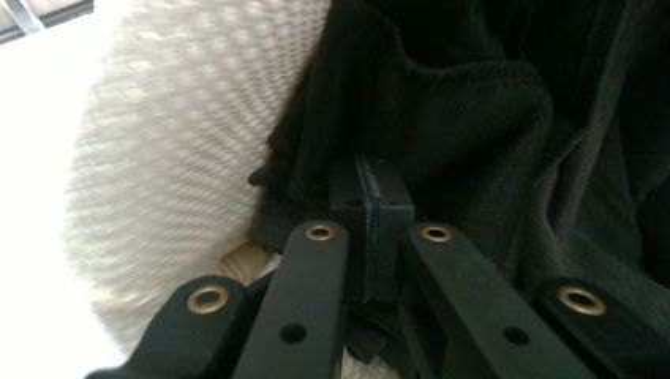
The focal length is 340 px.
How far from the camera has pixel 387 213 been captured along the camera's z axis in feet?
0.290

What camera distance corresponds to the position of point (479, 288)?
0.060 m

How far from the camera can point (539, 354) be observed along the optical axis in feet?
0.155

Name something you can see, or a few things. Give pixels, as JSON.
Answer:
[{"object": "cream mesh", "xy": [158, 158]}, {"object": "black garment", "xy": [474, 135]}]

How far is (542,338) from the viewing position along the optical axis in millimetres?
49

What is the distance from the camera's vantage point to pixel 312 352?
49 millimetres
